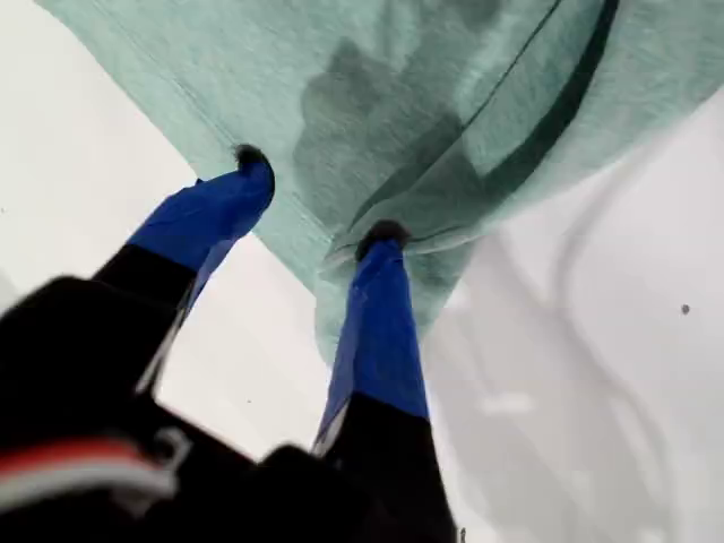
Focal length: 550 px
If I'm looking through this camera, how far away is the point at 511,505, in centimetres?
21.8 cm, roughly.
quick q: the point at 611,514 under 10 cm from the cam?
No.
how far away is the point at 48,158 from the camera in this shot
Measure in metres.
I'd say 0.255 m.
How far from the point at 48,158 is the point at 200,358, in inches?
I'd say 4.5 in.
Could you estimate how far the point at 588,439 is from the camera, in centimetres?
It's roughly 19.1 cm from the lens.
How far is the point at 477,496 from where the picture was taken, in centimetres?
Estimated at 22.3 cm.
